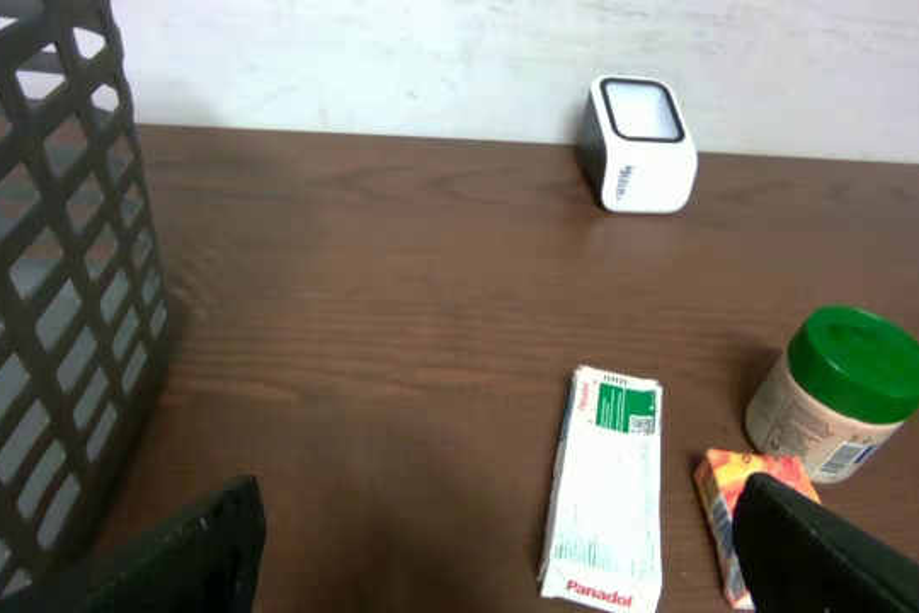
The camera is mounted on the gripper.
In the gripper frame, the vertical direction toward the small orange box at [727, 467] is down.
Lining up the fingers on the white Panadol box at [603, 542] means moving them 0.05 metres right and 0.14 metres down.
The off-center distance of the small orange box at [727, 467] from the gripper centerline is 0.12 metres right.
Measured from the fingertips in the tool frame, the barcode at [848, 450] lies 0.18 metres right, 0.12 metres down and 0.16 metres forward.
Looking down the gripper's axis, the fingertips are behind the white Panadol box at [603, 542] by 0.11 metres.
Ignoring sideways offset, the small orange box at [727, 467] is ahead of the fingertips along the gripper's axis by 0.15 metres.
